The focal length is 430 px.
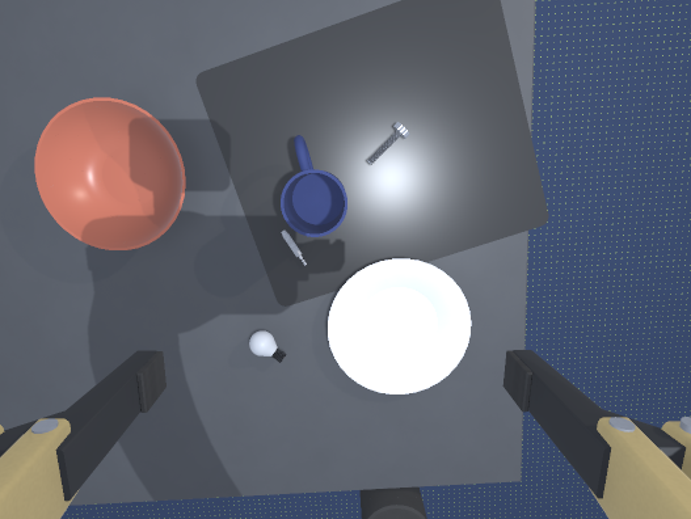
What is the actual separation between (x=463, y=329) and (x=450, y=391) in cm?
9.0

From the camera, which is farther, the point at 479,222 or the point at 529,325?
the point at 529,325

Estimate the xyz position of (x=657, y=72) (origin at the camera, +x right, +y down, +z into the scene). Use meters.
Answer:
(0.950, -0.569, 1.330)

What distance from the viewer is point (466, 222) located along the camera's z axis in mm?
506

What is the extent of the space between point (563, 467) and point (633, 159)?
111.6 centimetres

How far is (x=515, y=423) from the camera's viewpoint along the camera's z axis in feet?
1.83

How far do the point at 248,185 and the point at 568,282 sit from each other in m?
1.30

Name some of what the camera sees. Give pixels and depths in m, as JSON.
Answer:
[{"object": "plate", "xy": [399, 326], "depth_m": 0.526}, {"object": "mug", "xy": [312, 198], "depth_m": 0.494}, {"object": "bulb", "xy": [265, 346], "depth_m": 0.502}, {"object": "plug", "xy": [293, 245], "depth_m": 0.501}, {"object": "bowl", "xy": [109, 173], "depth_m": 0.485}, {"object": "bolt", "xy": [390, 142], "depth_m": 0.474}]

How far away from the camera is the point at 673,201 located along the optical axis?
1407 mm

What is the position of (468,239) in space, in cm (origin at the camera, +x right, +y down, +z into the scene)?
(14.5, -2.4, 51.0)

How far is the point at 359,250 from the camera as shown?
0.51 meters

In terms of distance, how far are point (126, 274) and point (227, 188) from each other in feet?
0.54

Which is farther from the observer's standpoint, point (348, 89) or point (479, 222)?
point (479, 222)

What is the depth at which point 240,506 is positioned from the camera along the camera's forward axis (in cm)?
161.0

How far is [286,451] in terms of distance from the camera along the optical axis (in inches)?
22.13

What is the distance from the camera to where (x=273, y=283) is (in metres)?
0.52

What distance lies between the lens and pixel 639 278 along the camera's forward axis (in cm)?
145.6
